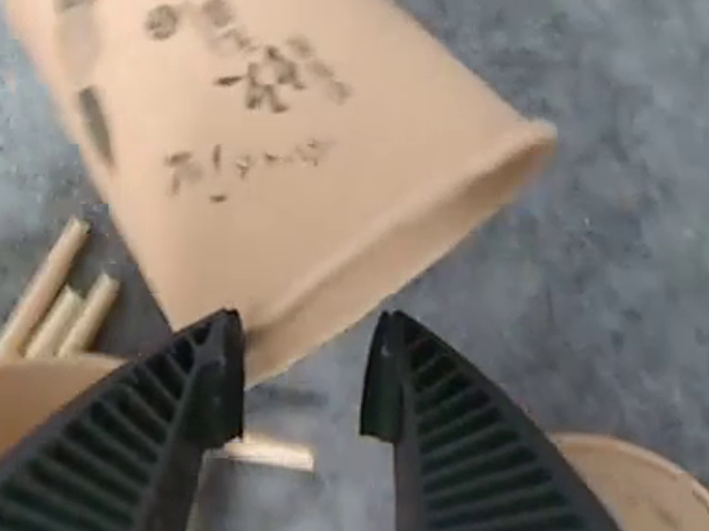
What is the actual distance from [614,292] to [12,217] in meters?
0.136

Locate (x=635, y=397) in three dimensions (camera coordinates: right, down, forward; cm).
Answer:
(5.8, 2.7, 18.1)

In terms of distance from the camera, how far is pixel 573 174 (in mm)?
181

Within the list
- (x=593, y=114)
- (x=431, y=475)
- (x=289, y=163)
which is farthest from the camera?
(x=593, y=114)

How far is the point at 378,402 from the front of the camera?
0.123m

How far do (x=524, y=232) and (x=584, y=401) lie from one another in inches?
1.45

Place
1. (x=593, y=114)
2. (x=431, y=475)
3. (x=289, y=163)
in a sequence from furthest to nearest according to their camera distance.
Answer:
(x=593, y=114)
(x=289, y=163)
(x=431, y=475)

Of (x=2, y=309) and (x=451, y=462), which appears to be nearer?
(x=451, y=462)

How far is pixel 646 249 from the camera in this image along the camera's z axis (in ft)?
0.590

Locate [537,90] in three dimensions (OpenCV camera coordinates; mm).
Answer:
(39, -38, 181)

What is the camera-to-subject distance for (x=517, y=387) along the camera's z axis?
0.183m

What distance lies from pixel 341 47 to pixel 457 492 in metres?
0.079

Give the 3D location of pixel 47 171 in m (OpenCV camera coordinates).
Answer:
(-0.072, -0.022, 0.193)

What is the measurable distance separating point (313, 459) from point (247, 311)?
61 millimetres

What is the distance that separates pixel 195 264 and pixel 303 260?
0.022 m

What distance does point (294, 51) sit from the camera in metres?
0.142

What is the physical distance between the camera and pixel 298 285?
13.4 cm

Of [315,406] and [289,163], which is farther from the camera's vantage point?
[315,406]

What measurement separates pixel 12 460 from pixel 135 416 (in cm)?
1.8

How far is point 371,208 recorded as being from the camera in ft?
0.432

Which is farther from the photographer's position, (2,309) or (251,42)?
(2,309)

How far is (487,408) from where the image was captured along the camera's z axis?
11.0 cm

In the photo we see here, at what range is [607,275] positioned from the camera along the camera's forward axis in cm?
18.1
